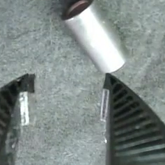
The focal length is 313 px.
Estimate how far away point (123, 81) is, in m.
0.173
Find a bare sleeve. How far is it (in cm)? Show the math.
Position in the image: (95, 35)
Edges: (73, 3), (118, 69)
Span in the image = √((118 - 73)² + (69 - 3)²) = 80 px
Real span ≈ 3.9 cm
Distance = focal length × real span / span in the image = 313 × 3.9 / 80 = 15.3 cm
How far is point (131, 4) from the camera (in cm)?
15.1
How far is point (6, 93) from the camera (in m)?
0.119
